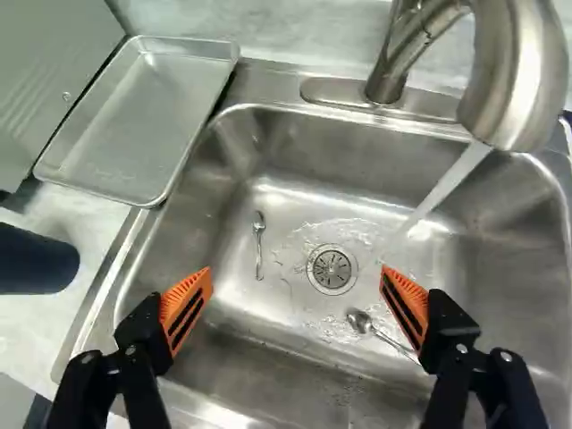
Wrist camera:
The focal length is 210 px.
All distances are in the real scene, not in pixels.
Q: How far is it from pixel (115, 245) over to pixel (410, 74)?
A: About 52.9 centimetres.
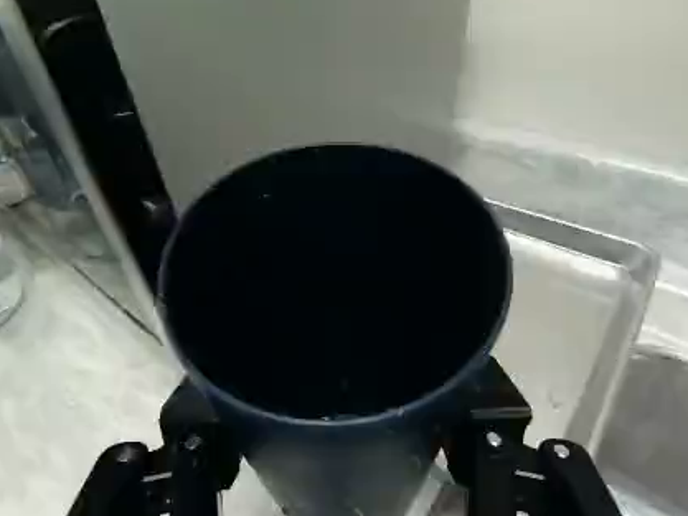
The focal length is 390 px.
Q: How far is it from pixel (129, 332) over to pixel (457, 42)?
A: About 42.2 centimetres.
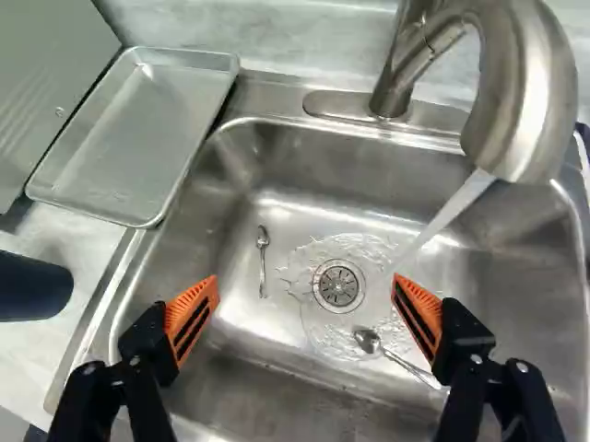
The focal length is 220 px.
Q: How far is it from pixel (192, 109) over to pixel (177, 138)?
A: About 6.2 centimetres.
